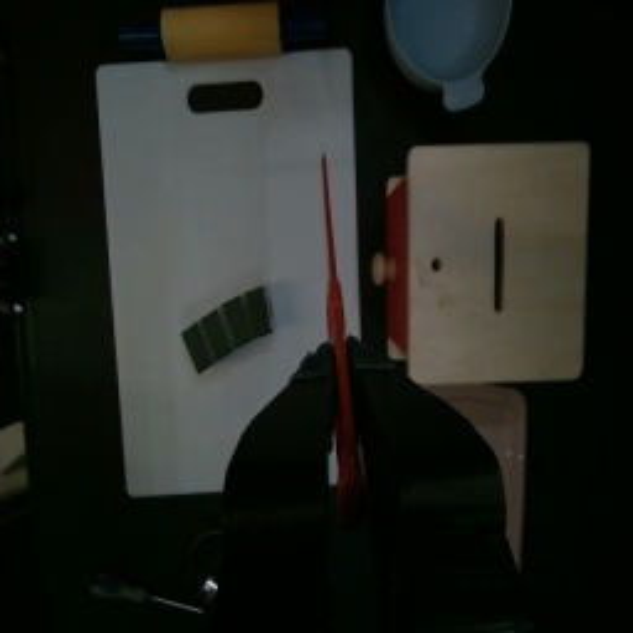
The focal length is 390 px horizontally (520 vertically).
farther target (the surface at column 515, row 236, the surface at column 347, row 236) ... surface at column 347, row 236
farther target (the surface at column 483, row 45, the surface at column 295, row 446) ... surface at column 483, row 45
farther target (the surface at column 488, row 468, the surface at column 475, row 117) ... surface at column 475, row 117
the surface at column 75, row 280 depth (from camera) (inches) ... 17
